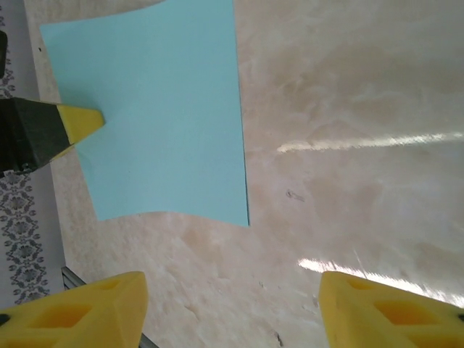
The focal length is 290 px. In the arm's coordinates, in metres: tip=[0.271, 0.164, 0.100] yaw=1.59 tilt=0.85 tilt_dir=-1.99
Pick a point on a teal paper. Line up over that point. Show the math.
Teal paper: pixel (156, 67)
Going straight down, the gripper lands at: (353, 225)
Gap right in the image ~ -0.184 m
Gap up in the image ~ 0.117 m
Image right, in the arm's axes = (cos(yaw), sin(yaw)) = (cos(1.59), sin(1.59)) = (-0.019, 1.000)
Image up, in the arm's axes = (-sin(yaw), cos(yaw)) = (-1.000, -0.019)
Move = gap right * image right + gap up * image up = -0.184 * (-0.019, 1.000) + 0.117 * (-1.000, -0.019) = (-0.114, -0.186) m
Goal = tip + move = (0.271, 0.164) + (-0.114, -0.186) = (0.157, -0.022) m
Distance to move = sqrt((-0.114)**2 + (-0.186)**2) = 0.218 m
Lined up already (within 0.02 m)? 0.218 >= 0.02, so no
